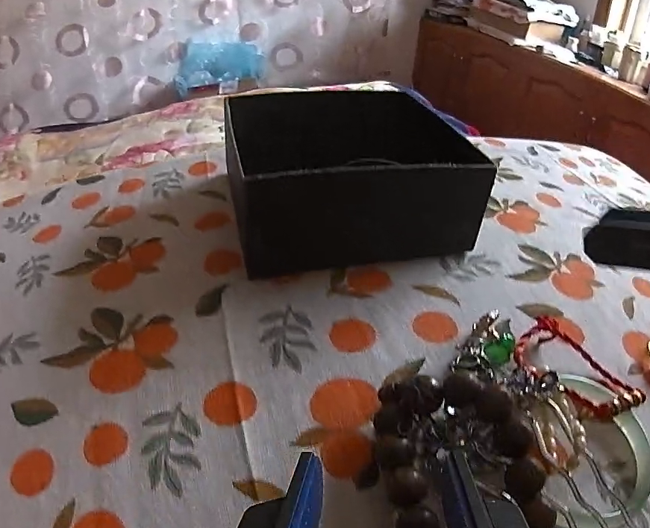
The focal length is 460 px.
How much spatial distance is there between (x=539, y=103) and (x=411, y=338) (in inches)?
63.72

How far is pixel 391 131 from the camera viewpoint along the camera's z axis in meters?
0.315

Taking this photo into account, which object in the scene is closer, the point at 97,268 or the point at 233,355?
the point at 233,355

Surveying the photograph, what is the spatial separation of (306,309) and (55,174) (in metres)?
1.081

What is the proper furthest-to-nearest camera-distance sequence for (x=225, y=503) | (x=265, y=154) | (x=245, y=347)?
(x=265, y=154), (x=245, y=347), (x=225, y=503)

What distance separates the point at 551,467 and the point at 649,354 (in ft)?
0.348

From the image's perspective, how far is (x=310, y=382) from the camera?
177 mm

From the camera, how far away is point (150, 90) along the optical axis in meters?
1.849

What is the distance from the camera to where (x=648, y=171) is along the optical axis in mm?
1116

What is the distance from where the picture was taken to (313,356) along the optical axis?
18.7cm

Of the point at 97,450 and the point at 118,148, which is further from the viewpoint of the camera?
the point at 118,148

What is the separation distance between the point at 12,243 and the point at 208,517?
234mm

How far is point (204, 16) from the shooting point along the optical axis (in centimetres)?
176.3

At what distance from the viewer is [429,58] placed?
2.072 meters

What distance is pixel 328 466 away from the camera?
14.8 cm

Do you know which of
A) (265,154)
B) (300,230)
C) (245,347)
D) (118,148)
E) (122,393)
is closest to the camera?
(122,393)

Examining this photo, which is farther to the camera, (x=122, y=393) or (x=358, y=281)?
(x=358, y=281)

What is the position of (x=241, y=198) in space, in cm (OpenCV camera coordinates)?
(-3.9, -3.1, 21.2)

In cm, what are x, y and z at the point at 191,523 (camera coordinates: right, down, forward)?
(-4.6, 8.2, 12.8)

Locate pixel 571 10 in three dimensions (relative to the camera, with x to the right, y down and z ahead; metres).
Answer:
(0.935, -1.101, 1.479)

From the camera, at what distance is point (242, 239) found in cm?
23.3

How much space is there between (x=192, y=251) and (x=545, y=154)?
0.330 metres

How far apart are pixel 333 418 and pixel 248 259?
8.9 centimetres
